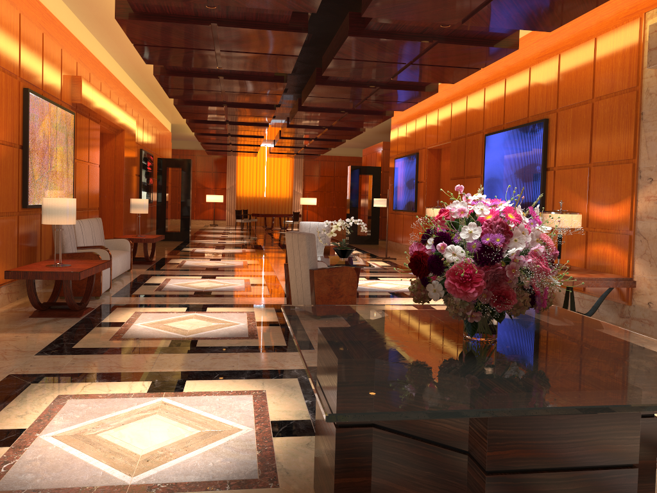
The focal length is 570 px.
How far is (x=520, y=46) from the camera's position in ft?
29.5

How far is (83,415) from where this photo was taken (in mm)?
3385

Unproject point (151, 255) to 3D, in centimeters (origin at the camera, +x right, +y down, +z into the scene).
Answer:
(-356, 64, 1144)

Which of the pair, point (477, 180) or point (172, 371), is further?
point (477, 180)

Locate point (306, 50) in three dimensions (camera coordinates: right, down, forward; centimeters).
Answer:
(-42, -327, 1074)

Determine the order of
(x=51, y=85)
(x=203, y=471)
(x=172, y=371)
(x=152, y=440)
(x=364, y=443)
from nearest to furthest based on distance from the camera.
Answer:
(x=364, y=443)
(x=203, y=471)
(x=152, y=440)
(x=172, y=371)
(x=51, y=85)

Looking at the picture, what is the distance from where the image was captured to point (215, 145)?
2087 centimetres

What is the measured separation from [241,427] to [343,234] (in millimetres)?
20298

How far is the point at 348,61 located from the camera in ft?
26.0

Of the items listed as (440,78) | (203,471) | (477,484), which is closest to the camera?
(477,484)

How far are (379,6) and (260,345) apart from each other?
11.5ft

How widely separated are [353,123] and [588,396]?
41.8 feet

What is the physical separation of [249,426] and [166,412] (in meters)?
0.56

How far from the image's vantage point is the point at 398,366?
197cm

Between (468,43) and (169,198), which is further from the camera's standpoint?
(169,198)

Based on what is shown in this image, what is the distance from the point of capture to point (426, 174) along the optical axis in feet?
43.8

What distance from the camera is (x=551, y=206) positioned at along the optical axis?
792 centimetres

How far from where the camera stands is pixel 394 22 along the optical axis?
21.2ft

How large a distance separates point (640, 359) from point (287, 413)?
2.08m

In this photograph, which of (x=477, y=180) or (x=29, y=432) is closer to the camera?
(x=29, y=432)

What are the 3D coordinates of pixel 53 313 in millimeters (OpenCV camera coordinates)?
(-2960, 967, 6121)

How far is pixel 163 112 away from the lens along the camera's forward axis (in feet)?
62.6

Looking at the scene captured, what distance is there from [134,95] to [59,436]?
1238cm
